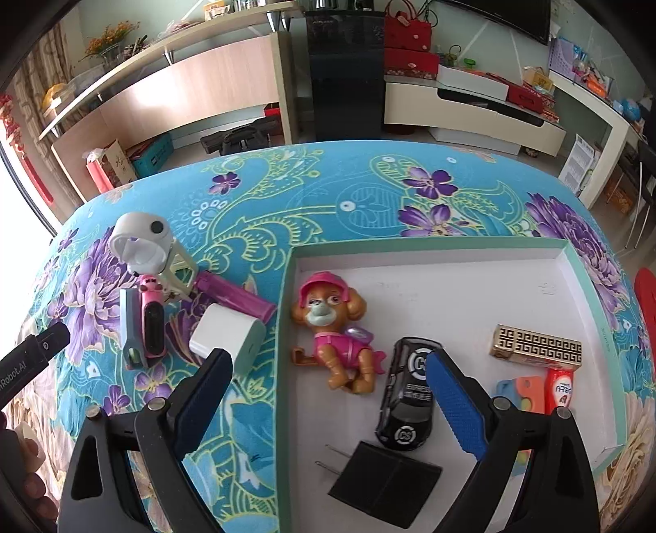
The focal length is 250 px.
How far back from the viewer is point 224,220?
0.810 feet

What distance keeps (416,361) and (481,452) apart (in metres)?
0.081

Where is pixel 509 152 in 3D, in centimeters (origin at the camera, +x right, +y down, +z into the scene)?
(117.2, -82.9, 113.3)

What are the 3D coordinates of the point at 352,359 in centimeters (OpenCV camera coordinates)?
(1.5, 4.6, 14.5)

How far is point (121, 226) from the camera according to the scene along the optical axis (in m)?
0.127

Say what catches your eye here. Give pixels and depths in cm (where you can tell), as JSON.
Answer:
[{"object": "purple lighter", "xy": [238, 297], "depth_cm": 19.4}, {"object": "black plug", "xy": [386, 480], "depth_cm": 9.9}, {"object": "red tube", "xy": [558, 390]}, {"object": "black cabinet", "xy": [345, 70], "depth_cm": 79.5}, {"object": "pink toy dog", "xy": [336, 328], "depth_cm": 15.3}, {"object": "white charger cube", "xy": [230, 336], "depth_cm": 15.8}]

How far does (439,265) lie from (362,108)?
1102 millimetres

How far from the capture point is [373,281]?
198mm

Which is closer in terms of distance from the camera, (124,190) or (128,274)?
(128,274)

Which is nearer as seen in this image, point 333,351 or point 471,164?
point 333,351

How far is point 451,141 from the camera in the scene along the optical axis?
45.13 inches

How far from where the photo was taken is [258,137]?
0.915m

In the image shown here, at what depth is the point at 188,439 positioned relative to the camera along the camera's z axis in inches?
2.38

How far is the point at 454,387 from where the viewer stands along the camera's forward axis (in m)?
0.080

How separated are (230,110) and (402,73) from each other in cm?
93.5

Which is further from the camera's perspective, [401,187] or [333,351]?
[401,187]

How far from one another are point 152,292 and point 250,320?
0.084m

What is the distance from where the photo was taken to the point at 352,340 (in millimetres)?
149
